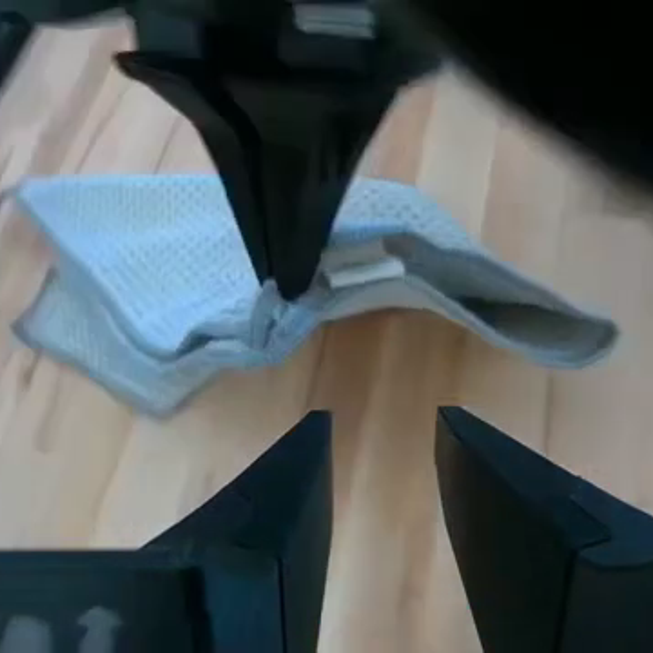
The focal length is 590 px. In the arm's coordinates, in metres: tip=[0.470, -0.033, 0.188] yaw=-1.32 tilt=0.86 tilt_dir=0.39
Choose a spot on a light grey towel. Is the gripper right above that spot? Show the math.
Light grey towel: at (153, 311)
Going straight down, the gripper lands at: (415, 567)
Offset right in the picture ≈ -0.148 m
Offset up in the picture ≈ 0.148 m
Picture right, in the arm's axes = (cos(yaw), sin(yaw)) = (cos(-1.32), sin(-1.32)) = (0.248, -0.969)
Picture up, in the arm's axes = (-sin(yaw), cos(yaw)) = (0.969, 0.248)
Move = offset right × picture right + offset up × picture up = -0.148 × (0.248, -0.969) + 0.148 × (0.969, 0.248) = (0.107, 0.180) m
New position = tip + move = (0.470, -0.033) + (0.107, 0.180) = (0.577, 0.147) m
Distance to move = √(0.107² + 0.180²) = 0.209 m
Lined up (within 0.02 m)? 0.209 ≥ 0.02, so no
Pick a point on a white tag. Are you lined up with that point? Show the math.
White tag: at (354, 263)
Going straight down, the gripper lands at: (415, 567)
Offset right in the picture ≈ -0.010 m
Offset up in the picture ≈ 0.078 m
Picture right, in the arm's axes = (cos(yaw), sin(yaw)) = (cos(-1.32), sin(-1.32)) = (0.248, -0.969)
Picture up, in the arm's axes = (-sin(yaw), cos(yaw)) = (0.969, 0.248)
Move = offset right × picture right + offset up × picture up = -0.010 × (0.248, -0.969) + 0.078 × (0.969, 0.248) = (0.073, 0.029) m
New position = tip + move = (0.470, -0.033) + (0.073, 0.029) = (0.543, -0.004) m
Distance to move = √(0.073² + 0.029²) = 0.079 m
Lined up (within 0.02 m)? 0.079 ≥ 0.02, so no
